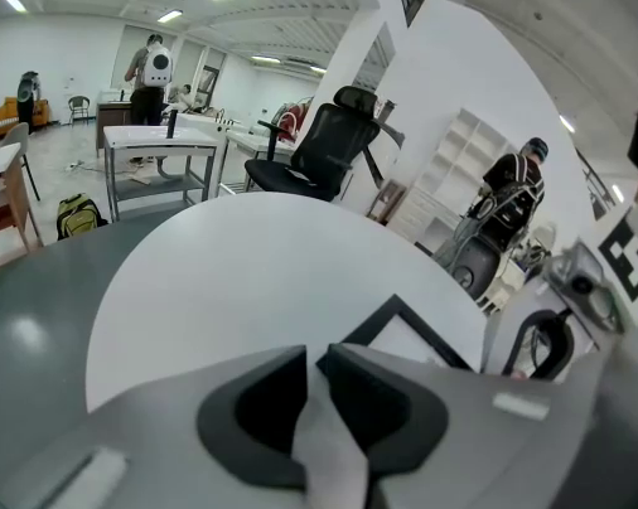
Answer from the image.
Of the pair the spot at x=173, y=166 and the spot at x=252, y=121, the one farther out is the spot at x=252, y=121.
The distance between the lens and the desk @ x=232, y=262 is sixteen centimetres.
Of the spot at x=386, y=222 and the spot at x=349, y=202, the one farther from the camera is the spot at x=386, y=222.
For the spot at x=197, y=91 versus the spot at x=232, y=127, the deeper object is the spot at x=197, y=91.
The distance from the camera to the spot at x=218, y=101 is four hundred seventy-seven centimetres.
